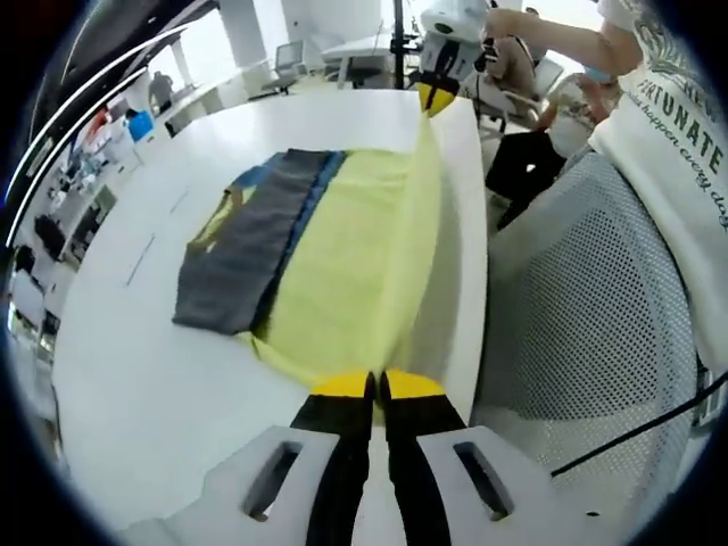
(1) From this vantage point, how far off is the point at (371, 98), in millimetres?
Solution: ~527 millimetres
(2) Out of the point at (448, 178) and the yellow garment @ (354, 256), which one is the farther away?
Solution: The point at (448, 178)
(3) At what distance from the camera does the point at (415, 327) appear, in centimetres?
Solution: ~21.8 centimetres
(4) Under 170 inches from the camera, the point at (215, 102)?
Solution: Yes
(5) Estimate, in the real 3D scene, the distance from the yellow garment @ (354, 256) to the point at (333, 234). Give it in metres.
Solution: ~0.042 metres
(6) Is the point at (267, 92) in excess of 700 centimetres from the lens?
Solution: No
